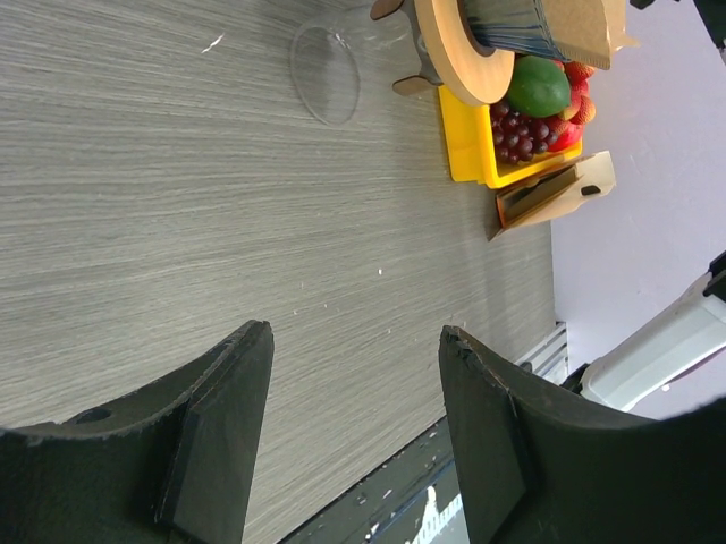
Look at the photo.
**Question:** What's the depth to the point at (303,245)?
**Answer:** Roughly 365 millimeters from the viewpoint.

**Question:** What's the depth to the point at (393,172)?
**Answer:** Roughly 459 millimeters from the viewpoint.

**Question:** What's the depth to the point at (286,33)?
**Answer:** Roughly 351 millimeters from the viewpoint.

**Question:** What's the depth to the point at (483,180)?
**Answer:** Roughly 511 millimeters from the viewpoint.

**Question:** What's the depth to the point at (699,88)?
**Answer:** Roughly 691 millimeters from the viewpoint.

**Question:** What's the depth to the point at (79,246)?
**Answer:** Roughly 242 millimeters from the viewpoint.

